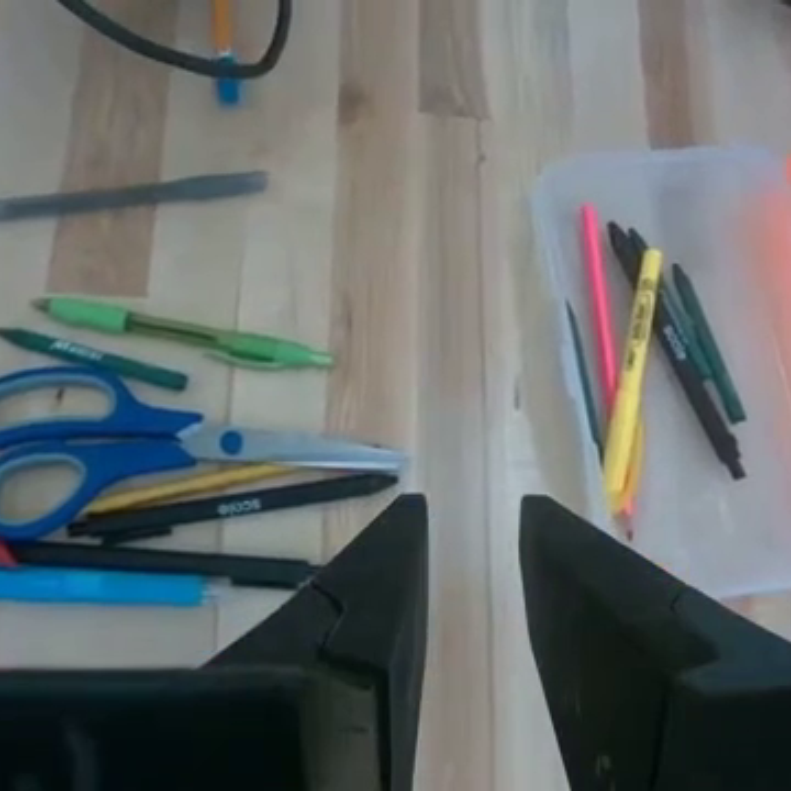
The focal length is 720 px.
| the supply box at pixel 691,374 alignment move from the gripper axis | Right: 5.2 inches / down: 2.2 inches |
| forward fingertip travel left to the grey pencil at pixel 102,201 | 10.4 inches |
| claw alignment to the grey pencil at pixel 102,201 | Left: 6.3 inches / up: 1.0 inches |
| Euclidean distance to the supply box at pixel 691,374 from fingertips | 11.1 inches |
